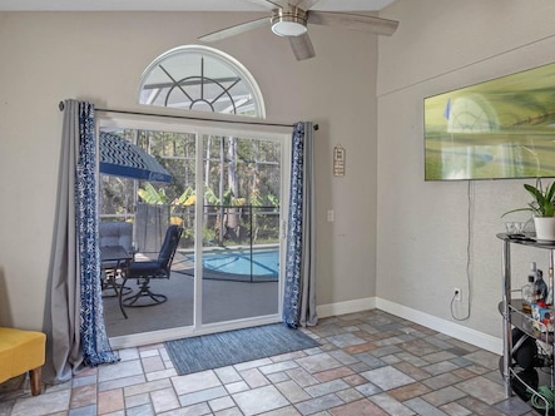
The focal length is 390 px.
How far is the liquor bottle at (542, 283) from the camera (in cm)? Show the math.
Endpoints: (538, 268), (544, 301)
True span ≈ 22.9 cm
Span in the image = √((544 − 538)² + (301 − 268)²) = 34 px
Distance from the camera = focal length × true span ÷ span in the image = 390 × 22.9 ÷ 34 = 262.7 cm
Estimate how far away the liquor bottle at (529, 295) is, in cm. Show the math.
Endpoints: (529, 274), (530, 311)
True span ≈ 25.4 cm
Span in the image = √((530 − 529)² + (311 − 274)²) = 37 px
Distance from the camera = focal length × true span ÷ span in the image = 390 × 25.4 ÷ 37 = 267.7 cm
